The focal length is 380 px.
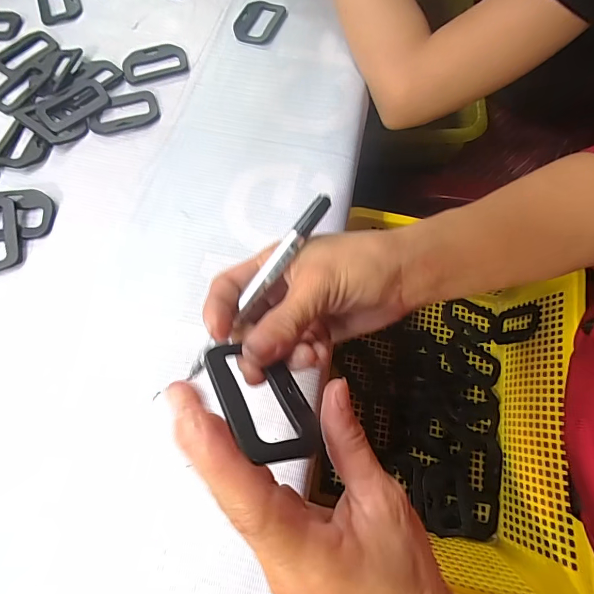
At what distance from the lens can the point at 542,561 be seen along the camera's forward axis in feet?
1.127

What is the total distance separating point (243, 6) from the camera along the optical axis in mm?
382

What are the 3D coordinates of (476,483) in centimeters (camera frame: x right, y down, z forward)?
(18.0, 18.6, 40.8)

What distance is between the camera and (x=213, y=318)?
0.187 m

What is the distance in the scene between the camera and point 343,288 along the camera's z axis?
19.5cm

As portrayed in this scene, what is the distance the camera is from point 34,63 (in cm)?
35.0

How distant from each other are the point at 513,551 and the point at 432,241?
12.73 inches

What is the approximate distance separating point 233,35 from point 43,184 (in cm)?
23.4

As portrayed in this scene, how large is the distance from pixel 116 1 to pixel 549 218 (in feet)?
1.534

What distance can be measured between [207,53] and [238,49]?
3.1 centimetres

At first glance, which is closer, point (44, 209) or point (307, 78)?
point (44, 209)

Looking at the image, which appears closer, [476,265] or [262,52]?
[476,265]

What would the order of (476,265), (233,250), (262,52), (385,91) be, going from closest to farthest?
(476,265) → (233,250) → (385,91) → (262,52)

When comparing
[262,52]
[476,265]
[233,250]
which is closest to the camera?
[476,265]

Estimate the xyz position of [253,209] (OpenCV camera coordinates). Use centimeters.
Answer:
(-3.6, -7.1, 30.5)

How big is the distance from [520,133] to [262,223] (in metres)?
0.490

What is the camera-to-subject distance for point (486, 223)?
239 mm

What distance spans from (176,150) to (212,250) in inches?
4.14

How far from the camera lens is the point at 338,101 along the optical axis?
1.127 feet

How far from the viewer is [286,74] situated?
1.162 feet

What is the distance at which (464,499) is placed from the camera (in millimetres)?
396

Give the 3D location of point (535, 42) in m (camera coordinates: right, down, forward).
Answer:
(0.197, -0.211, 0.308)

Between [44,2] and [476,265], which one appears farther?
[44,2]
